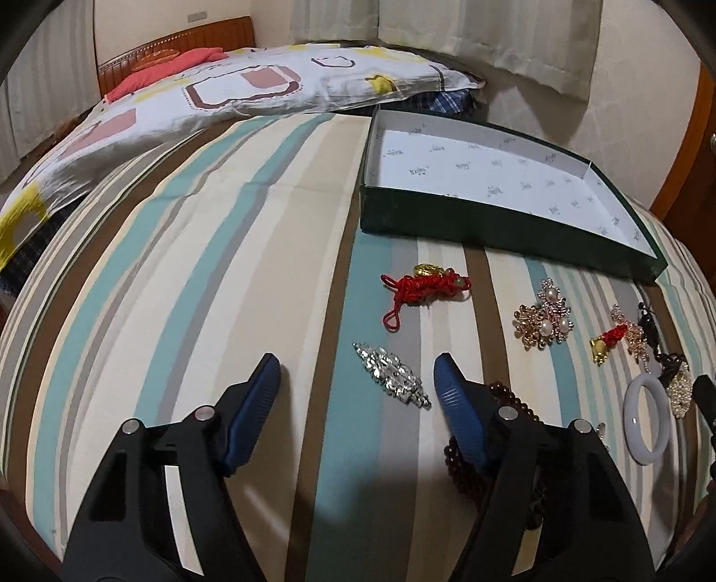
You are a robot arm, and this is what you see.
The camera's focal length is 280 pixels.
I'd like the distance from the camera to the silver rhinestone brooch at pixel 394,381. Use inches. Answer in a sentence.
From where the picture was taken, the silver rhinestone brooch at pixel 394,381 is about 4.8in away.
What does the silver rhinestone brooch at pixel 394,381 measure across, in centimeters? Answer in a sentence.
The physical width of the silver rhinestone brooch at pixel 394,381 comes out to 1.6cm.
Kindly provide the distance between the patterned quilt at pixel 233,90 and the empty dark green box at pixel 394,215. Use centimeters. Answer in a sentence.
In the real scene, the patterned quilt at pixel 233,90 and the empty dark green box at pixel 394,215 are separated by 53.4cm, point to point.
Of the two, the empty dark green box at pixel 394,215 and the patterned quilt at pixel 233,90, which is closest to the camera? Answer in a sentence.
Of the empty dark green box at pixel 394,215 and the patterned quilt at pixel 233,90, the shallower in depth is the empty dark green box.
